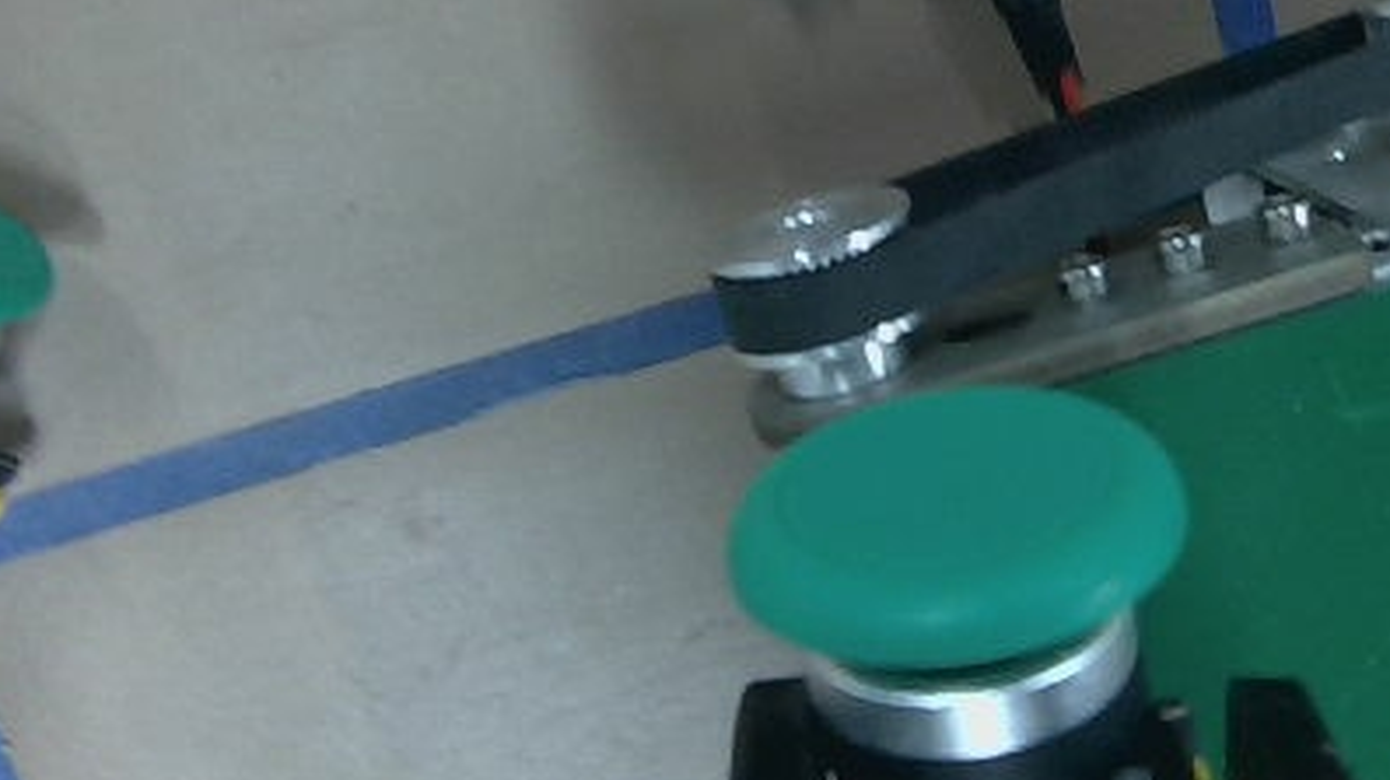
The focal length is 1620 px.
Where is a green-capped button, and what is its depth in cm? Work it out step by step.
Location: (975, 522)
Edges: (732, 574), (1178, 484)
Apparent size = sqrt((1178 - 732)^2 + (574 - 484)^2) = 455 px
Real size: about 3.9 cm
Distance = focal length * real size / apparent size = 1620 * 3.9 / 455 = 13.9 cm
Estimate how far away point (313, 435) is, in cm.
26.9
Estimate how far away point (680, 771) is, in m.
0.29
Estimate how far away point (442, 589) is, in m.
0.28
